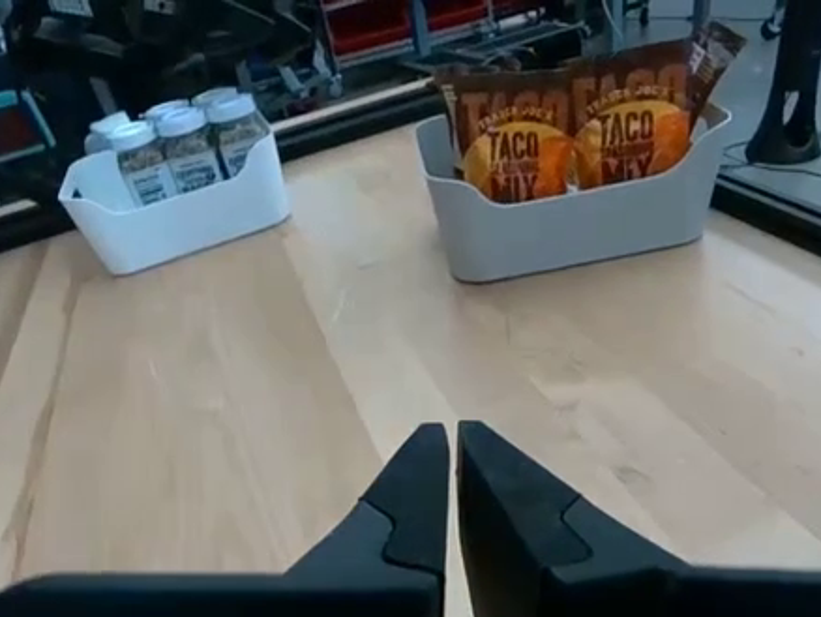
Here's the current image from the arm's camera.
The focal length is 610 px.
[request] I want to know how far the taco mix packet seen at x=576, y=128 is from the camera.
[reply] Around 39.1 cm.
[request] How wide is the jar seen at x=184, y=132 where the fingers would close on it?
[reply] Around 4.4 cm.
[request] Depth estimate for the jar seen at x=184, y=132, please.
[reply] Around 54.0 cm.
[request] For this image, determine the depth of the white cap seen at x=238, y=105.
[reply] Around 53.9 cm.
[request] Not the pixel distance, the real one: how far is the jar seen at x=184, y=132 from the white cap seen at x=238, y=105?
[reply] Around 5.4 cm.
